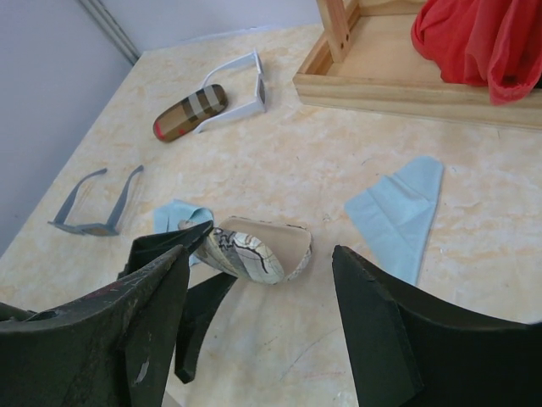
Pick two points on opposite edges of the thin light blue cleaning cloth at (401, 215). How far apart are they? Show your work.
Physical size ~ 10.2 cm
Edge pixels: (348, 201), (431, 223)
Apparent size = sqrt((431 - 348)**2 + (223 - 201)**2) = 86 px
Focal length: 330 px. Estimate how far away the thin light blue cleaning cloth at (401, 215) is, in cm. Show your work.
Depth = focal length * physical size / apparent size = 330 * 10.2 / 86 = 39.1 cm
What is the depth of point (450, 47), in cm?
43.4
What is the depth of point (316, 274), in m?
0.400
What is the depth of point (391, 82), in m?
0.438
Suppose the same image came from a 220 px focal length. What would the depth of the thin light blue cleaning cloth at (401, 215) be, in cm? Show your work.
Depth = focal length * physical size / apparent size = 220 * 10.2 / 86 = 26.1 cm
